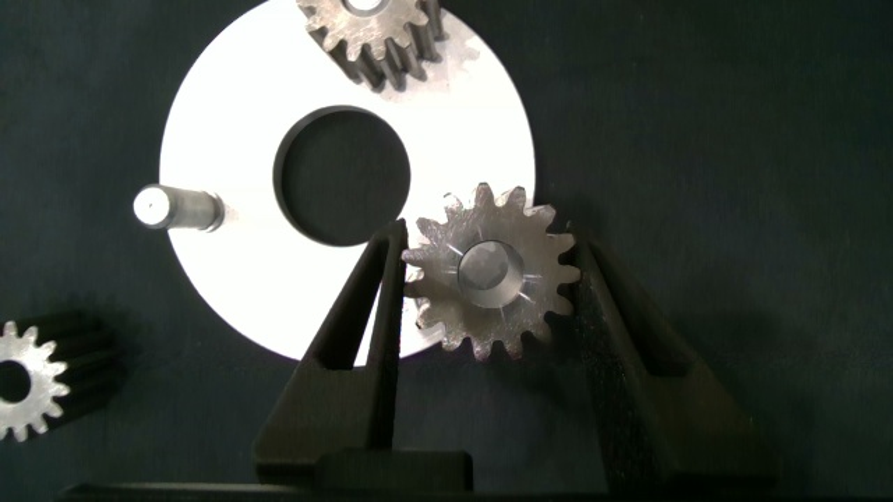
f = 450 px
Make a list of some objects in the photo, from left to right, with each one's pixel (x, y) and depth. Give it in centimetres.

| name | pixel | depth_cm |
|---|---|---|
| metal pin | [156, 207] | 13.8 |
| silver metal disc | [465, 126] | 15.6 |

